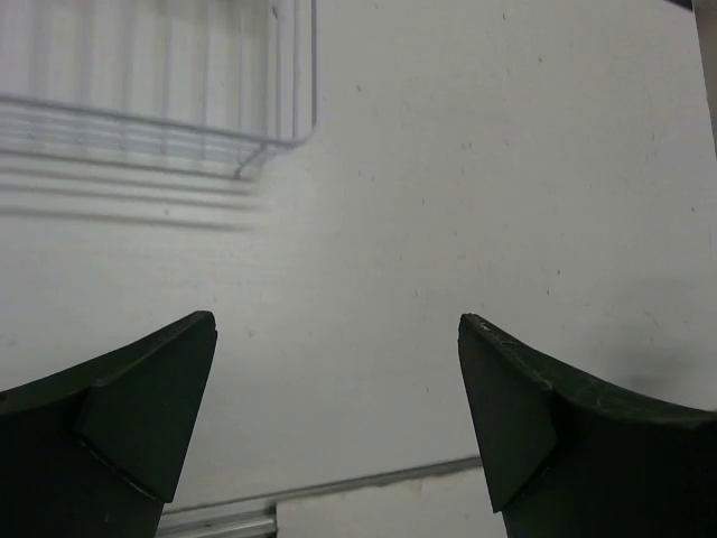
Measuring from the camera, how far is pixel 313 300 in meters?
0.407

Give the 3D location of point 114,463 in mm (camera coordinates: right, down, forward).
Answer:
(-48, 39, 89)

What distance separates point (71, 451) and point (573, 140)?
0.644m

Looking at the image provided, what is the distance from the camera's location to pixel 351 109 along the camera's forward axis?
1.471 feet

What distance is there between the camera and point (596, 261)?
0.568 meters

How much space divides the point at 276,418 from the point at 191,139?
25.3 cm

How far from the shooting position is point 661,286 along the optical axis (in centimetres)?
61.7

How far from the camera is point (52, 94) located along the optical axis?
34.2 cm

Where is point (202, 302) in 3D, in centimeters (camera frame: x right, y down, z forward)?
(-12.4, 2.4, 36.7)

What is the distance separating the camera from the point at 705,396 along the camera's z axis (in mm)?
628

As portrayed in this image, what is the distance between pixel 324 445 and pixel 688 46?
0.856 metres

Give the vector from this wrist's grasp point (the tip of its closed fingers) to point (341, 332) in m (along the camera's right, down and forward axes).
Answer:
(-0.003, 0.039, 0.264)

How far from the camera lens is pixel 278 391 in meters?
0.383

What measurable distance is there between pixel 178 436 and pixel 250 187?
11.98 inches

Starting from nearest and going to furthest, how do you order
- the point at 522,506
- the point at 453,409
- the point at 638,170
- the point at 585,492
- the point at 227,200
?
the point at 585,492 → the point at 522,506 → the point at 227,200 → the point at 453,409 → the point at 638,170

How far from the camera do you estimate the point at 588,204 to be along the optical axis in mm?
576

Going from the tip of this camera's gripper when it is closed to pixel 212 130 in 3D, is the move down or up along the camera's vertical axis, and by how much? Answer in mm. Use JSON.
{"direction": "up", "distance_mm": 130}

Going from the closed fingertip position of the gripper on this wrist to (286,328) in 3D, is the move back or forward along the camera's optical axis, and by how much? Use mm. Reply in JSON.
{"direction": "forward", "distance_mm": 244}

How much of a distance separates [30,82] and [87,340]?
0.204 metres

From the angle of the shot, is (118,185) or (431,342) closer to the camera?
(118,185)

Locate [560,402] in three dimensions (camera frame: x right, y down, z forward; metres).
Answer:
(0.037, 0.023, 0.076)

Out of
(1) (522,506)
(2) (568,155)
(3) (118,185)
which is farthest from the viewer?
(2) (568,155)

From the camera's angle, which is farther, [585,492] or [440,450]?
[440,450]

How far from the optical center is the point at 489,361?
11.5cm

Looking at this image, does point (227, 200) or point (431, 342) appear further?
point (431, 342)

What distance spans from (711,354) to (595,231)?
0.940 feet

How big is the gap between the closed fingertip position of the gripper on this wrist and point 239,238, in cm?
25.9
